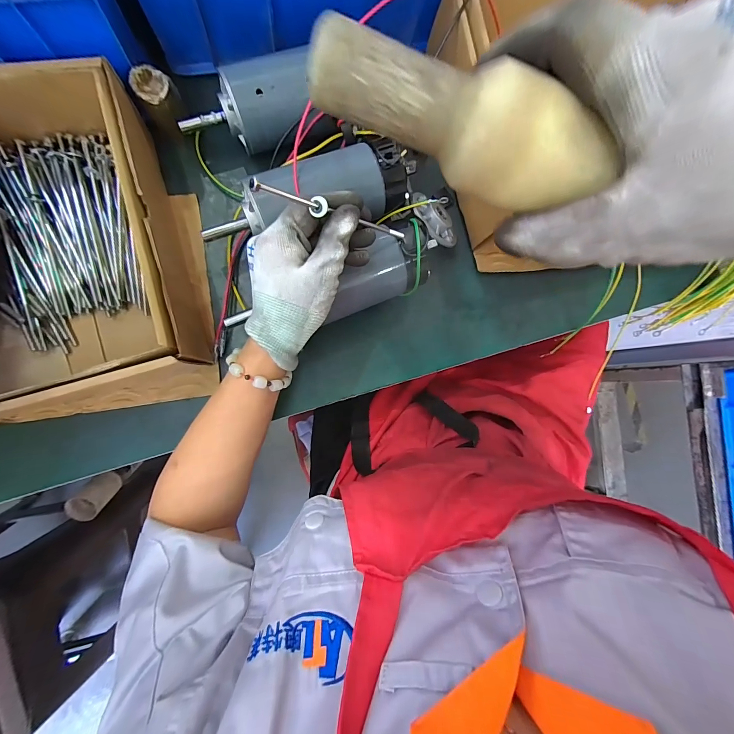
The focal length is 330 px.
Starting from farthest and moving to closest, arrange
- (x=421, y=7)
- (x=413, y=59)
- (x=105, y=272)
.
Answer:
(x=421, y=7) > (x=105, y=272) > (x=413, y=59)

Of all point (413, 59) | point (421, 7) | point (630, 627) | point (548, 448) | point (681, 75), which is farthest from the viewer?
point (548, 448)

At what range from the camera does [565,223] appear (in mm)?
137

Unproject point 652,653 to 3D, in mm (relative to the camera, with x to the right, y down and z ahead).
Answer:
(132, 132, 155)

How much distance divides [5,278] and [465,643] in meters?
0.468

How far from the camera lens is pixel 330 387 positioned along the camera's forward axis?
1.272 ft

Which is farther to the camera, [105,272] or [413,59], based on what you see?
[105,272]

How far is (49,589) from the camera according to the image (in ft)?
2.097

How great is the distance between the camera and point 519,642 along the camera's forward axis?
0.161m

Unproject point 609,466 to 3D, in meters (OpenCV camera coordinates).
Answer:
(0.787, 0.324, 1.084)

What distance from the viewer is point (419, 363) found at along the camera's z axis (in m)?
0.400

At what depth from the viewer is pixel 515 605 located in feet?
0.599

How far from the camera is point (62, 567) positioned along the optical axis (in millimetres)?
663

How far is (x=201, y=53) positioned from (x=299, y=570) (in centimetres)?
50.1

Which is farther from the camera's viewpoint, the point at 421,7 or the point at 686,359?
the point at 686,359

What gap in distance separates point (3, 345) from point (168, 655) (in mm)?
322

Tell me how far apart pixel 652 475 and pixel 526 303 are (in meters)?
1.277

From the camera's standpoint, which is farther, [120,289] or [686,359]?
[686,359]

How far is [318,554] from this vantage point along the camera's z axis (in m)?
0.228

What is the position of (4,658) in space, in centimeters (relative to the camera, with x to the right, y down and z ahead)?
(-41.8, 33.6, 38.5)

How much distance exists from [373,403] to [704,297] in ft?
1.570

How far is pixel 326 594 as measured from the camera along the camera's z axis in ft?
0.674

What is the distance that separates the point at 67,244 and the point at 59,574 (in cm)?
70.0
